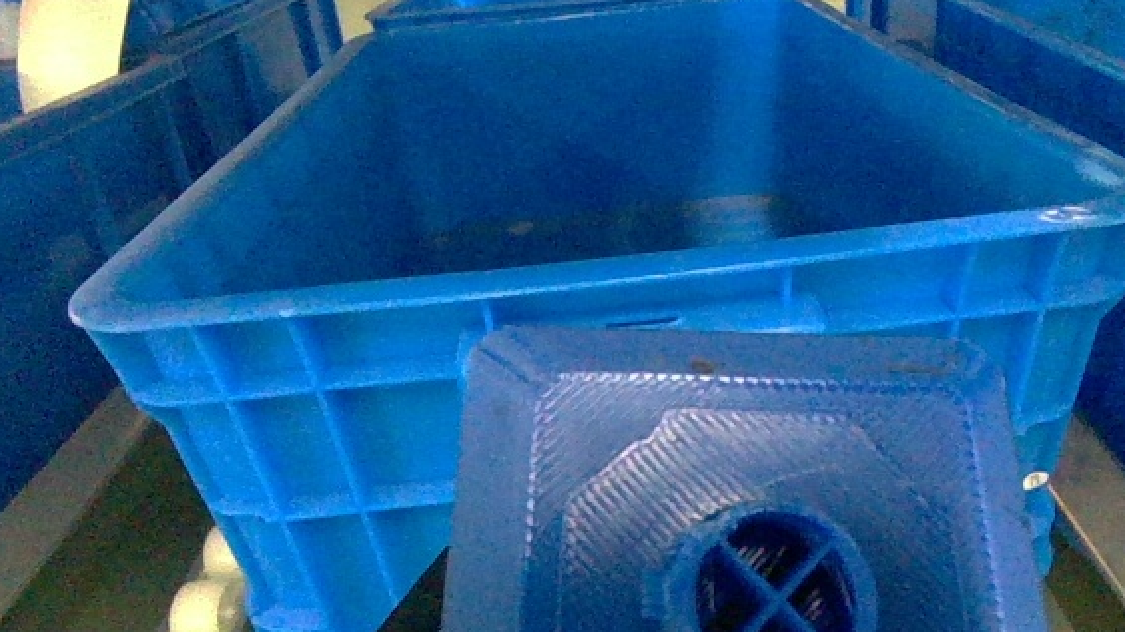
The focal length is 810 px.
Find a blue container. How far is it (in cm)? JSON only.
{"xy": [613, 274], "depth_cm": 21.0}
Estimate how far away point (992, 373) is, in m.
0.067
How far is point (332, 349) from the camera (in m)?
0.221
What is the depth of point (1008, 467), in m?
0.064
